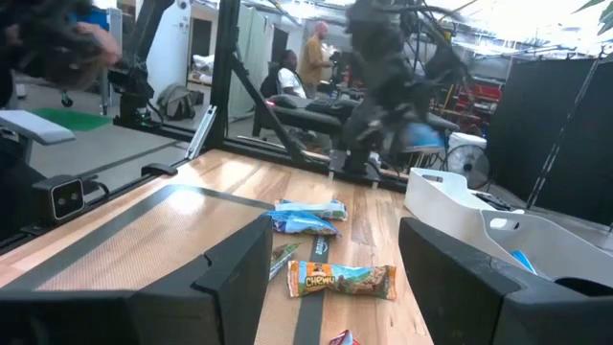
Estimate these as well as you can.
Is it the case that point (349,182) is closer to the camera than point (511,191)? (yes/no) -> yes
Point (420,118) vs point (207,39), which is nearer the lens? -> point (420,118)
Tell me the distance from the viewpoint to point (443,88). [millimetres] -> 471
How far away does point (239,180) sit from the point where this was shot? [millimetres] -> 631
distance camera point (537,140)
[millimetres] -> 3576
